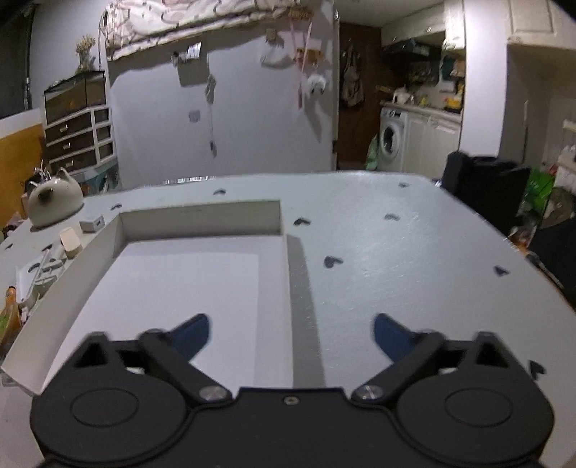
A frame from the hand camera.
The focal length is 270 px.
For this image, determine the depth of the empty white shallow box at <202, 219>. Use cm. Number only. 37.9
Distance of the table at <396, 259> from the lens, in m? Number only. 0.336
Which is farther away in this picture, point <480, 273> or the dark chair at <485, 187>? dark chair at <485, 187>
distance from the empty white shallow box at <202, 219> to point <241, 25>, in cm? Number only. 106.3
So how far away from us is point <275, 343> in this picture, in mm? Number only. 228
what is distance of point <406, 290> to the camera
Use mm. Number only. 285
